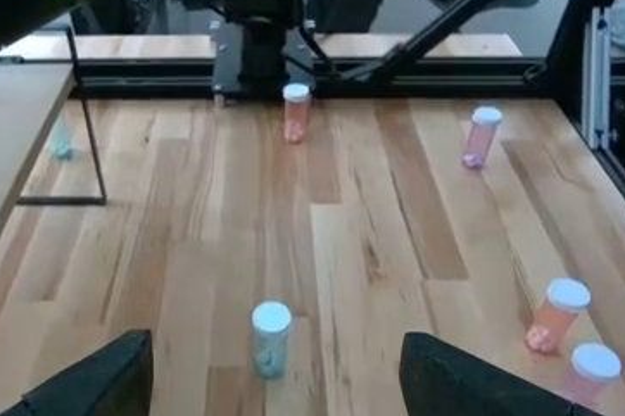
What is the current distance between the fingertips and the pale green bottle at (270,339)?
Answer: 27.0 cm
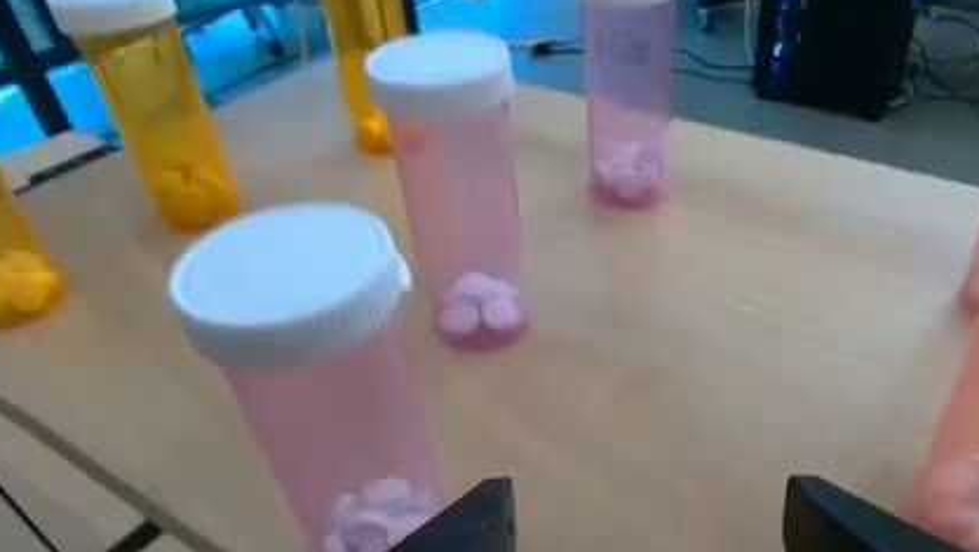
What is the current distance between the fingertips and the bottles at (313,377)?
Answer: 5.1 cm
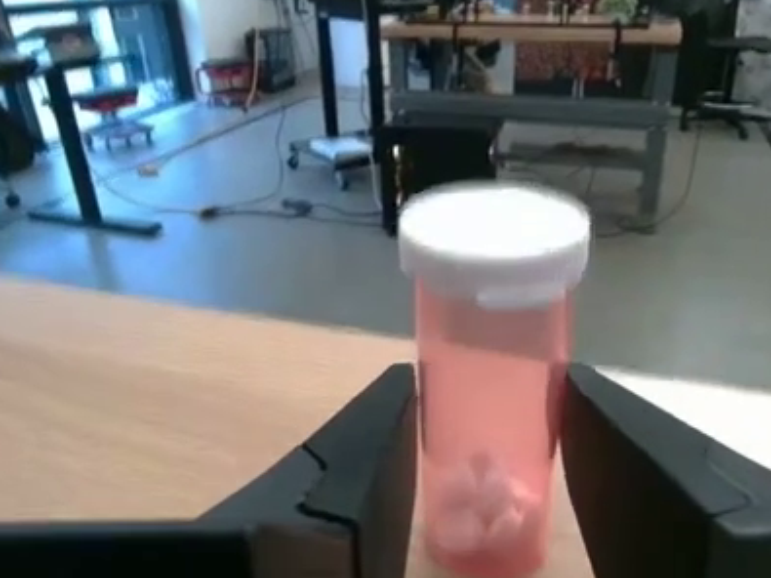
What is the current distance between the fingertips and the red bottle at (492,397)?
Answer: 1.9 cm
